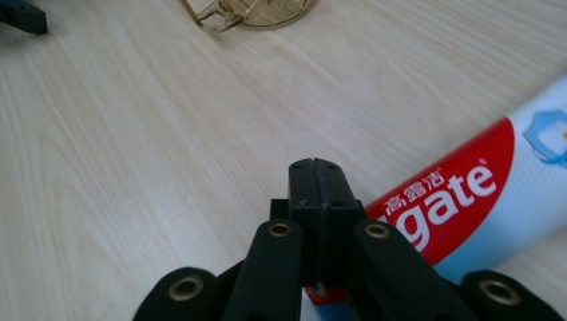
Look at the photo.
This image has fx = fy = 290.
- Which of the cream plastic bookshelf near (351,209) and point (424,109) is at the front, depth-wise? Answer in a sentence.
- This photo doesn't show any cream plastic bookshelf.
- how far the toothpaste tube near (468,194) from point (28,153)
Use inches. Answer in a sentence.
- A straight line from the toothpaste tube near (468,194) to point (28,153) would be 9.4 inches long.
